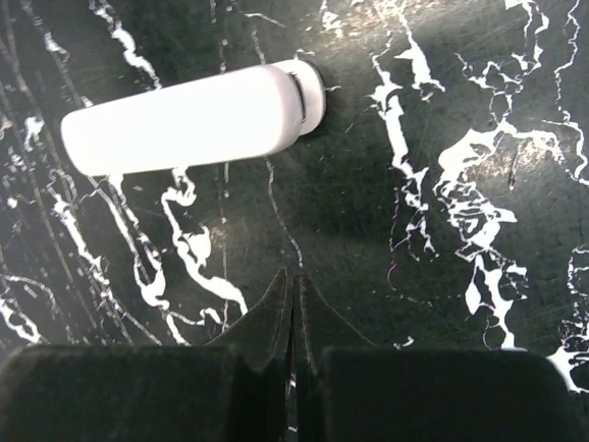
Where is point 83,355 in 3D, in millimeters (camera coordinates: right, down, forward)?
(-18, 11, 34)

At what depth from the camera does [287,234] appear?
19.7 centimetres

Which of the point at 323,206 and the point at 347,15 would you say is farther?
the point at 323,206

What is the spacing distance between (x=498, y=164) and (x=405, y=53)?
0.188ft

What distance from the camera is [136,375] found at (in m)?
0.032

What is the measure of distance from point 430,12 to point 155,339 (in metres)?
0.231

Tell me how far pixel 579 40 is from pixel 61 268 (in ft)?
0.937

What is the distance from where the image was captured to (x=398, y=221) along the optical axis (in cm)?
17.9

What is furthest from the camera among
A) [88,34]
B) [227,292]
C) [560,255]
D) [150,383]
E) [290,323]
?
[227,292]

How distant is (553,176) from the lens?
0.154 meters

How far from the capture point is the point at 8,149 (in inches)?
8.86

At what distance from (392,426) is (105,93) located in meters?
0.207

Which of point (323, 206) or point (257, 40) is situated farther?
point (323, 206)

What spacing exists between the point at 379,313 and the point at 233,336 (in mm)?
129

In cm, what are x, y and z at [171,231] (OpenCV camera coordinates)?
(-6.6, 0.6, 21.6)

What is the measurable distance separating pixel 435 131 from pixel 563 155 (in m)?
0.048

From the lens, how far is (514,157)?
0.156 meters

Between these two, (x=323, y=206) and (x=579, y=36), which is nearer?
(x=579, y=36)

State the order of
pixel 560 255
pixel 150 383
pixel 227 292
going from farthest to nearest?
pixel 227 292
pixel 560 255
pixel 150 383

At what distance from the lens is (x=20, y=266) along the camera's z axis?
0.260 meters

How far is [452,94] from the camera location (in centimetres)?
15.3

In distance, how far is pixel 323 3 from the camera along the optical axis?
154mm

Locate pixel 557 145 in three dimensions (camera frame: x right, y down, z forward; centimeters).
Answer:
(10.0, -2.9, 15.0)
